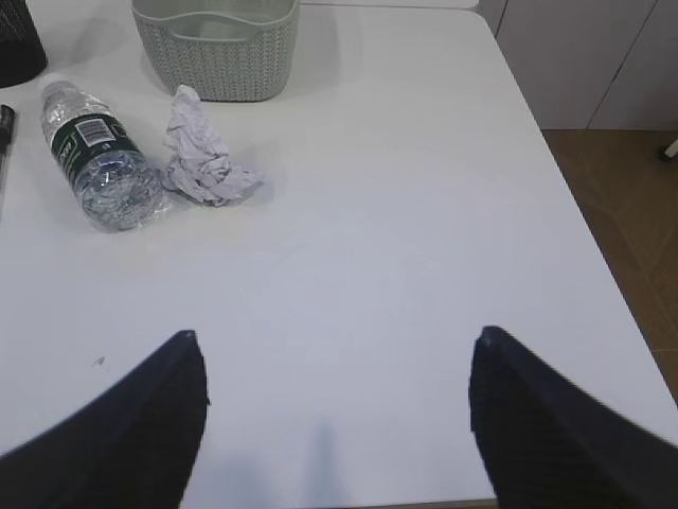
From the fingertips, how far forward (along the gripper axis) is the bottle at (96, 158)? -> 28.1 centimetres more.
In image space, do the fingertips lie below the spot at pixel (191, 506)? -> No.
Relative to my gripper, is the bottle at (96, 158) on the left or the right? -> My answer: left.
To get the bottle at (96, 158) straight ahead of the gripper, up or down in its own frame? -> You'd move down.
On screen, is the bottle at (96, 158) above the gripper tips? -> Yes.
